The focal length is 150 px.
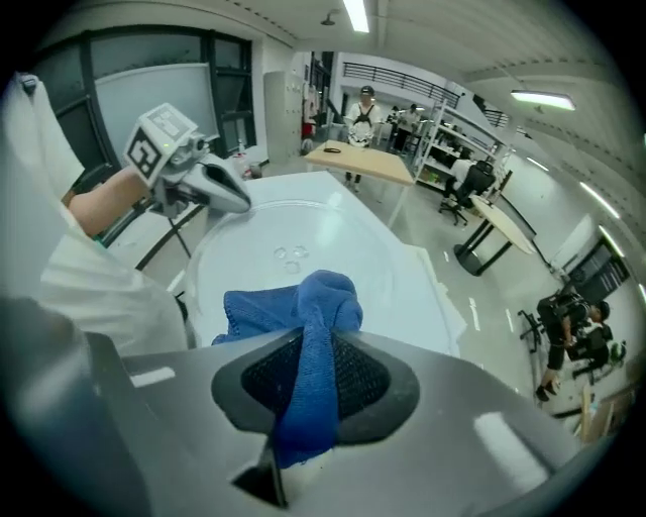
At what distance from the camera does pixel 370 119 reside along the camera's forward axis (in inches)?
58.76

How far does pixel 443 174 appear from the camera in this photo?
112.37 inches

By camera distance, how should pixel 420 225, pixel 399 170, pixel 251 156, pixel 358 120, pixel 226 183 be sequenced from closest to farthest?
pixel 226 183, pixel 399 170, pixel 358 120, pixel 420 225, pixel 251 156

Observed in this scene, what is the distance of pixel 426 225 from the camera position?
6.637 feet

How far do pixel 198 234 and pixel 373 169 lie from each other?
213.4 cm

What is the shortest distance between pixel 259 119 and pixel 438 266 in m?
3.748

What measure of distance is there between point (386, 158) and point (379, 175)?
54.7cm

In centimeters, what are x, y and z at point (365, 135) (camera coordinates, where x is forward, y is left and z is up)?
(157.0, -53.9, 148.5)

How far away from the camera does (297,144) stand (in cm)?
292.9

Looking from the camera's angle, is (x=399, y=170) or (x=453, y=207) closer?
(x=399, y=170)

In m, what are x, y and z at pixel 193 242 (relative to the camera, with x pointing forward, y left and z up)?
(1.520, 1.589, 0.142)

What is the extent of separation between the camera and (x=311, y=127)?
325.4 cm

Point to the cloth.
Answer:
(314, 304)

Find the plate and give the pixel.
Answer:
(272,246)

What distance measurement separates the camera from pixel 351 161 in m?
1.253

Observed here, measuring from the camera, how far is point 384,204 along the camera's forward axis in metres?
2.217

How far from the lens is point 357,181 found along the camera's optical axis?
7.631 feet

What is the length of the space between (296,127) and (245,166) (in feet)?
4.736

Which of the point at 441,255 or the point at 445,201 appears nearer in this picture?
the point at 441,255
